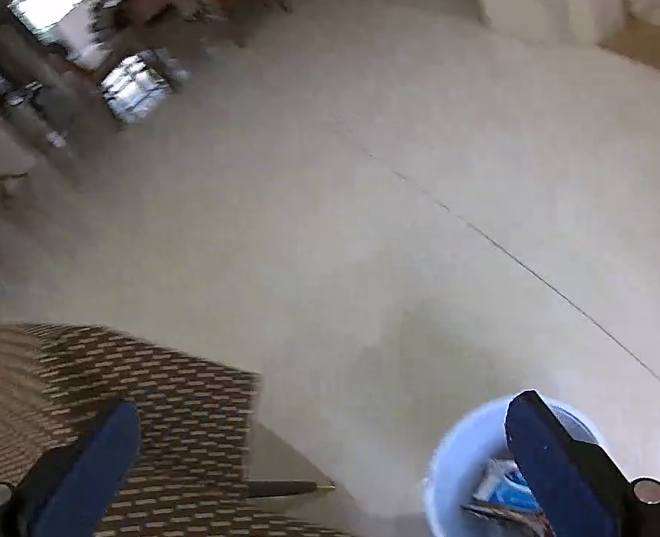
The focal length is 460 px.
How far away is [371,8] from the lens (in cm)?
236.6

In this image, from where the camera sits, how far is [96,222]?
2464 millimetres

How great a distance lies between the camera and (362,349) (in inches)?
48.13

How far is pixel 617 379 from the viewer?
861mm

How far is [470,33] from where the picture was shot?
5.893 ft

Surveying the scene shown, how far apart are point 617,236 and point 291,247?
1031 millimetres

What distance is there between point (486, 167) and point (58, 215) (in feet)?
9.60

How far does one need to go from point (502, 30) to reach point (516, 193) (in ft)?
3.05

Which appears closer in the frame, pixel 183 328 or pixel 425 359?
pixel 425 359

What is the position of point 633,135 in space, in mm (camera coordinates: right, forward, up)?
(943, 1154, 416)

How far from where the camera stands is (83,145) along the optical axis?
11.505 feet

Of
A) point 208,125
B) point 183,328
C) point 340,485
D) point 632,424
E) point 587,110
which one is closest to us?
point 632,424

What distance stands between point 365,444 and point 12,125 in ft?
16.29

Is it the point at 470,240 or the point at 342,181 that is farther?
the point at 342,181

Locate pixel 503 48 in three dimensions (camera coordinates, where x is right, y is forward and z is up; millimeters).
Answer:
(717, 1643, 909)

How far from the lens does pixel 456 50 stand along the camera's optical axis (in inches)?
69.79

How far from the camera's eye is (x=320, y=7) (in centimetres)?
270.7
